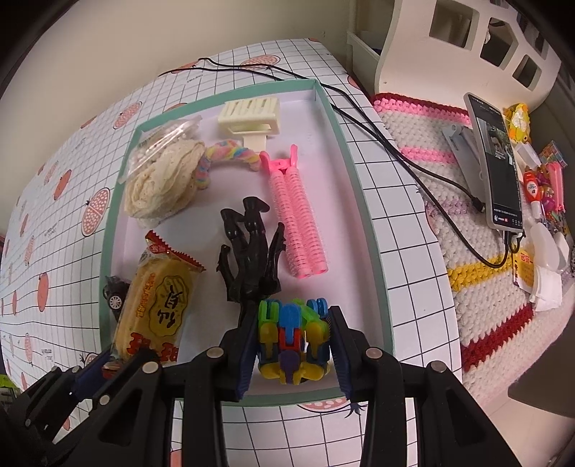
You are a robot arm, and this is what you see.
What is the depth value of the cream slotted plastic clip at column 251, row 115?
Answer: The camera is 0.156 m from the cream slotted plastic clip at column 251, row 115.
What's the camera's distance to point column 246, row 419?
Answer: It's roughly 0.139 m from the lens.
Which has the larger depth value, point column 221, row 322 or the multicoloured plastic block toy at column 293, row 341?
Answer: It would be point column 221, row 322.
does point column 178, row 149 exceed 0.06 m in distance from the camera
Answer: Yes
